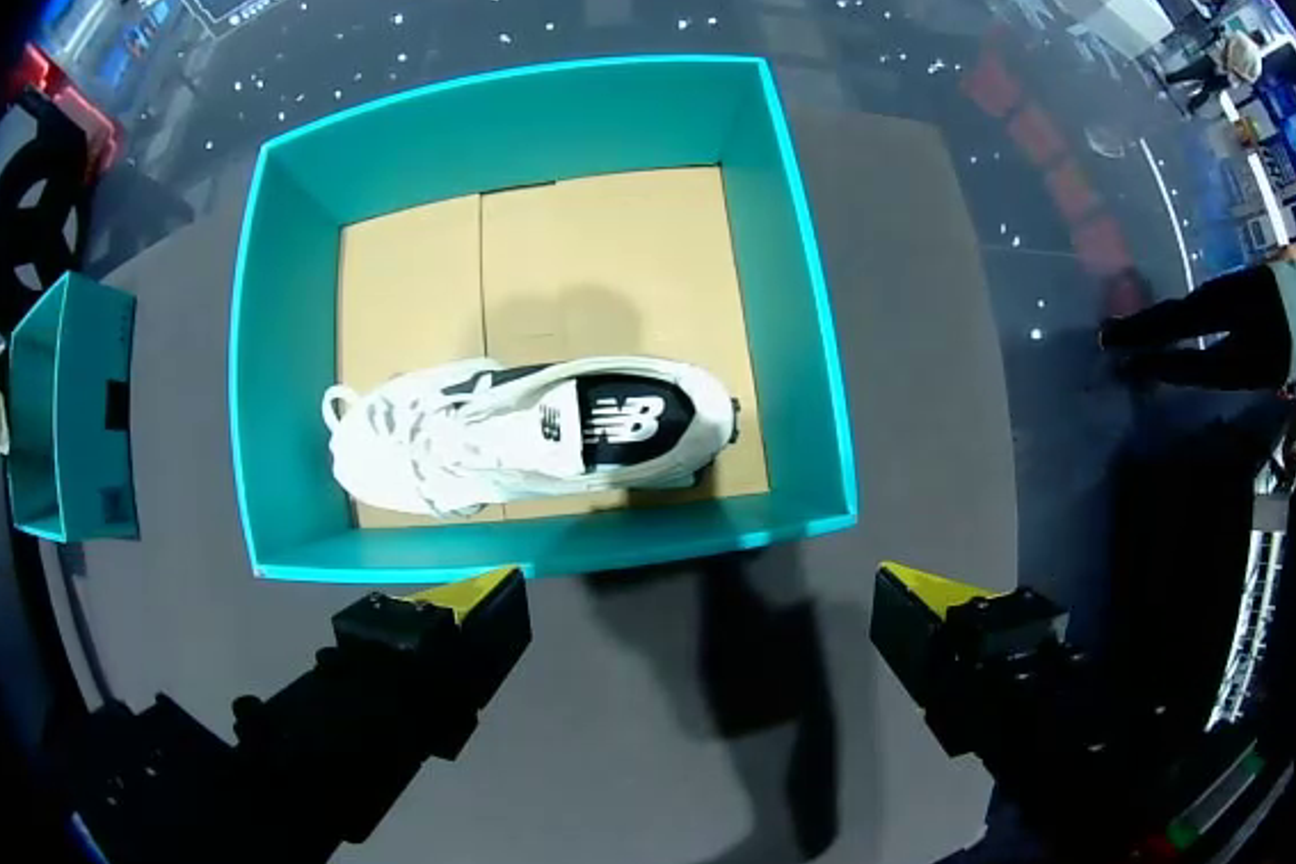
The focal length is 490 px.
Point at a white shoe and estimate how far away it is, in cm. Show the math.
Position in the image: (533, 430)
Opposite edges: (523, 367), (542, 499)
Apparent size = sqrt((542 - 523)**2 + (499 - 367)**2) = 133 px
Real size ~ 7.8 cm
Distance = focal length * real size / apparent size = 490 * 7.8 / 133 = 28.7 cm
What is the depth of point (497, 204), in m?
0.36
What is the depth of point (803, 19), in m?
0.45
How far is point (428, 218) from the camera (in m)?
0.35
